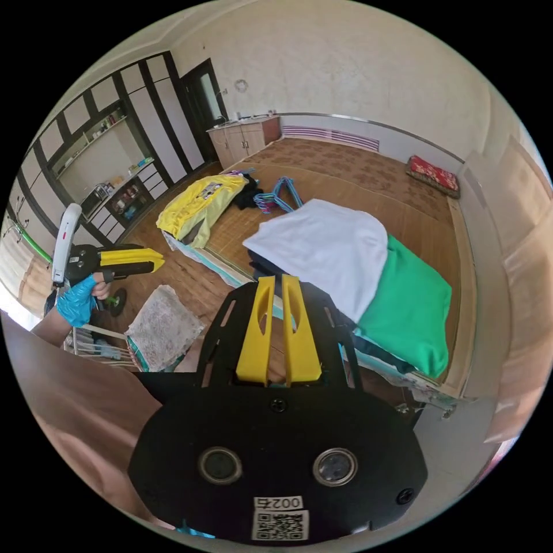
d_depth(the spot at pixel column 288, row 170, the spot at pixel column 382, row 218)	370 mm
d_depth(the spot at pixel column 359, row 172, the spot at pixel column 367, row 299)	790 mm
d_depth(the spot at pixel column 412, row 223, the spot at pixel column 375, row 316)	482 mm
the spot at pixel column 327, row 137 → the spot at pixel column 382, row 218 length	1527 mm
the spot at pixel column 327, row 137 depth value	1490 mm
distance between the spot at pixel column 288, row 170 and the spot at pixel column 359, row 172	603 mm
the spot at pixel column 375, row 316 distance from the spot at pixel column 367, row 299	46 mm
